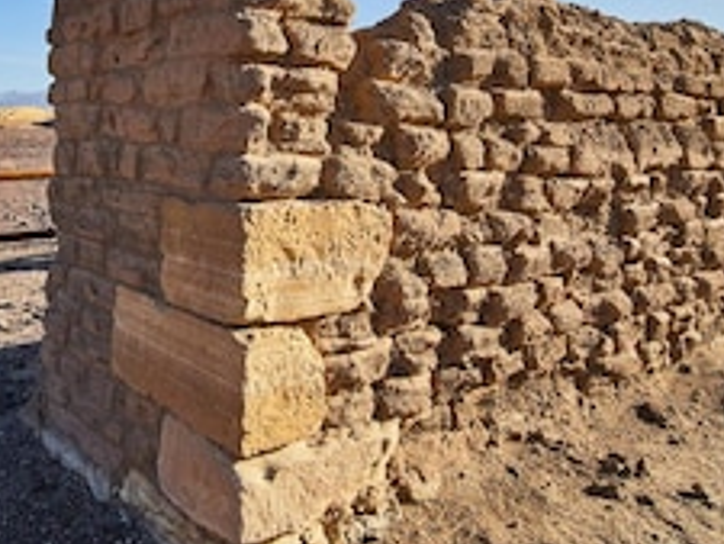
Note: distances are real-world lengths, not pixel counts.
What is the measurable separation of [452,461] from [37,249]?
8.37 m

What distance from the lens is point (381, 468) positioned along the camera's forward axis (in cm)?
396

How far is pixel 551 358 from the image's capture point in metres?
4.84

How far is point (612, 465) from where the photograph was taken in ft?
15.3

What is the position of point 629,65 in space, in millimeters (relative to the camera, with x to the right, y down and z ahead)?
(1522, -1248, 5267)

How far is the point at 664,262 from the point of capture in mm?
5646

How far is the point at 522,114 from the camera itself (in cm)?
448

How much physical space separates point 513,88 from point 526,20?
1.33 feet

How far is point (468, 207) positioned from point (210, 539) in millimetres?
1904

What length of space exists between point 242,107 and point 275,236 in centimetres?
51

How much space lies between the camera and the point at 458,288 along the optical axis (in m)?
4.24

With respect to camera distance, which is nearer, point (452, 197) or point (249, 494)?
point (249, 494)

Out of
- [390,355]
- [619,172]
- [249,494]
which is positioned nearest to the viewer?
[249,494]

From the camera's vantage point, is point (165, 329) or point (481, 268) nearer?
point (165, 329)

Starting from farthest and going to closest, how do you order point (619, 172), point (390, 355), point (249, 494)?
point (619, 172)
point (390, 355)
point (249, 494)

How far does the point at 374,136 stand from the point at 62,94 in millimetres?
1840

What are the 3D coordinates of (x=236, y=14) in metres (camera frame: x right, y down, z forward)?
(-0.48, -1.00, 3.13)

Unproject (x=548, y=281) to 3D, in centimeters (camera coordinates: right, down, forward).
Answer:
(92, 1, 476)

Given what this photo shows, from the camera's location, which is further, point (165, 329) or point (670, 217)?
point (670, 217)

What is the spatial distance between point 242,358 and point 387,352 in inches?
35.1

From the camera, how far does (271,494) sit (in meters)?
3.37

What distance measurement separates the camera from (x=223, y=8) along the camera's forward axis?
3189mm

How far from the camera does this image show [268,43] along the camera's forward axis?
10.3 ft
